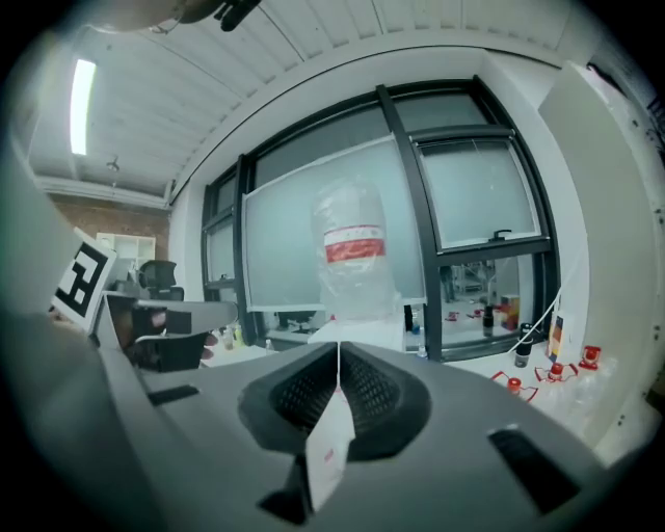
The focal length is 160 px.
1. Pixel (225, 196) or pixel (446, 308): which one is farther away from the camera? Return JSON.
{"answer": "pixel (225, 196)"}
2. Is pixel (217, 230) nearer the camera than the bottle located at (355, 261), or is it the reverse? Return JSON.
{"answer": "bottle located at (355, 261)"}
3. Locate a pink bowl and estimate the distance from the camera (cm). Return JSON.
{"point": null, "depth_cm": null}
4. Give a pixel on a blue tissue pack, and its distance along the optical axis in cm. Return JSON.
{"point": null, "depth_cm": null}
